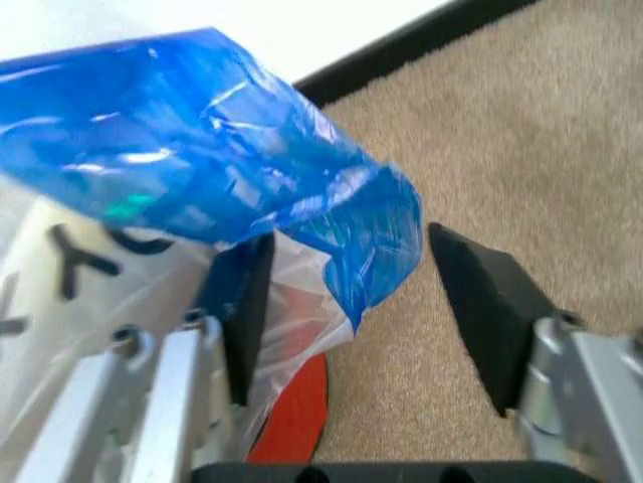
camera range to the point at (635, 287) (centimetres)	30.7
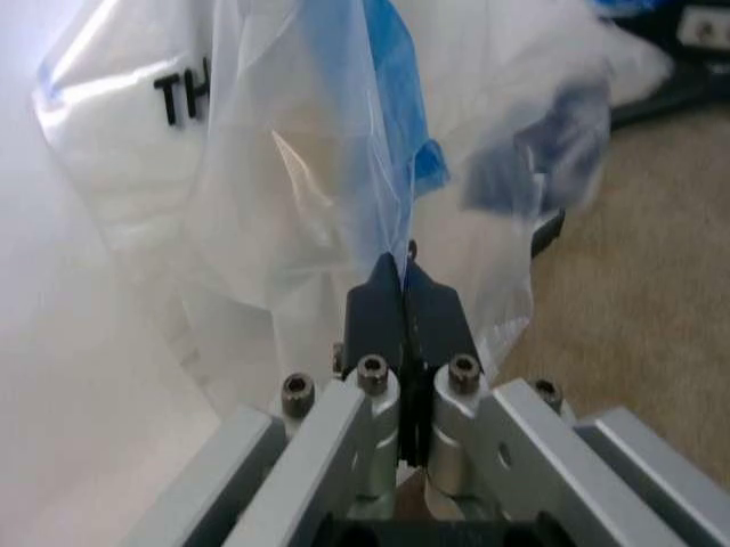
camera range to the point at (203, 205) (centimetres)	27.0
